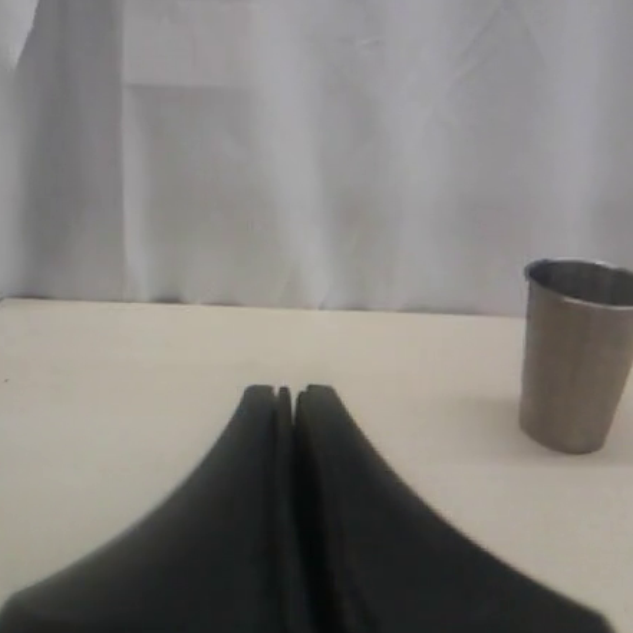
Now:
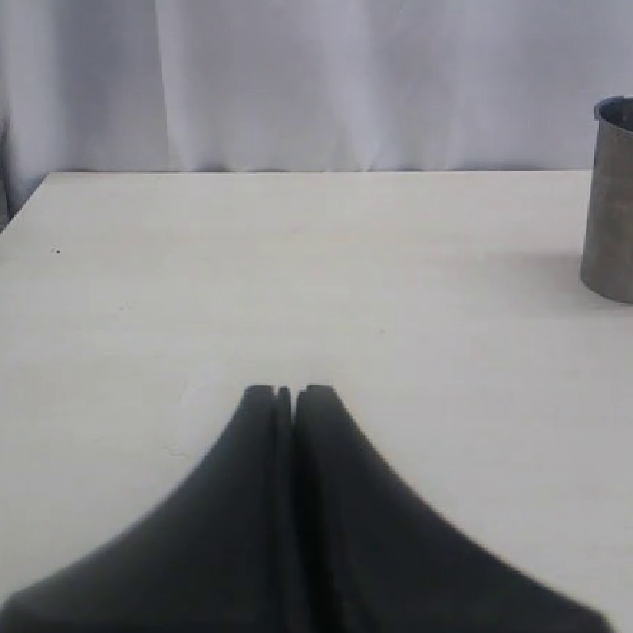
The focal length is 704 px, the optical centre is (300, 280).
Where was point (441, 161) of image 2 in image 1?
[388, 302]
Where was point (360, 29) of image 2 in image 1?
[315, 180]
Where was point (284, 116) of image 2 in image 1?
[241, 254]
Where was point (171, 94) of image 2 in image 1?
[133, 228]
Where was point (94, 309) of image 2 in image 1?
[36, 442]
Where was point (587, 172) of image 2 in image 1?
[522, 323]
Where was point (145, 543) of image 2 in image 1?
on the gripper
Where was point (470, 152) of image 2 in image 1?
[415, 296]
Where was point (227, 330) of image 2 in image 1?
[172, 469]
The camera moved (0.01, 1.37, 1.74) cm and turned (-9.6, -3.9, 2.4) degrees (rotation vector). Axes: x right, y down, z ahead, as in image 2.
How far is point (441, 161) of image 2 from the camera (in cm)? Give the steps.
Same point in image 1: (388, 302)
Lens distortion: small
Without the rotation = (388, 302) rotated by (9.6, 3.9, -2.4) degrees = (437, 178)
Disparity in y = 178 - 161 = 17 px
Pixels from centre = 178 - 280 = -102 px
Depth = (focal length × move down - pixels from centre × move ahead) / disparity = (704 × 1.37 - (-102) × 1.74) / 17 = (964.48 - (-177.48)) / 17 = 1141.96 / 17 = 67.2 cm
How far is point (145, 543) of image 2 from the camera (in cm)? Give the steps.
Same point in image 1: it moves with the camera, so can't triangulate
Estimated depth ≈ 7.0 cm
